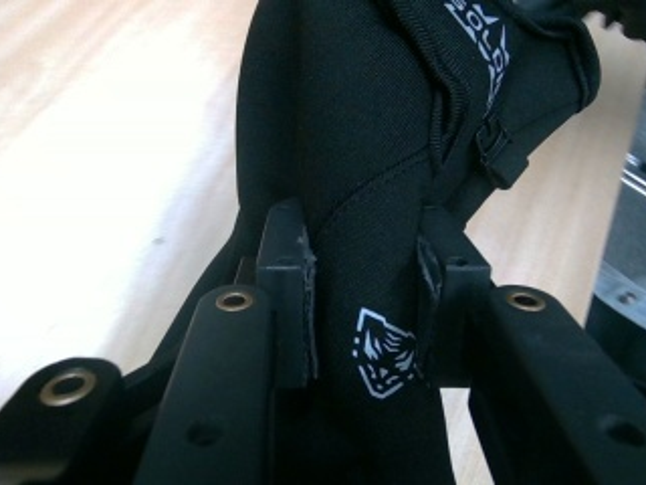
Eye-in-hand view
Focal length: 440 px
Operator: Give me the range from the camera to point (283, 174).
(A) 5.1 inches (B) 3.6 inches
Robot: (A) 5.1 inches
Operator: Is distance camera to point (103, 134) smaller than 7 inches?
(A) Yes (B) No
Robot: (B) No
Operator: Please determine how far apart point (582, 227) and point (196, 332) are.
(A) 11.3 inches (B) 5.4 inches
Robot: (A) 11.3 inches
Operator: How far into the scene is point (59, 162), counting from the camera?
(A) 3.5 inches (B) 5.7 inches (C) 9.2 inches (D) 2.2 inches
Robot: (C) 9.2 inches
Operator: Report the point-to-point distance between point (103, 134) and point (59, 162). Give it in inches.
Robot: 1.1 inches
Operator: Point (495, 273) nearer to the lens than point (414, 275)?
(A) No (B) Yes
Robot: (A) No
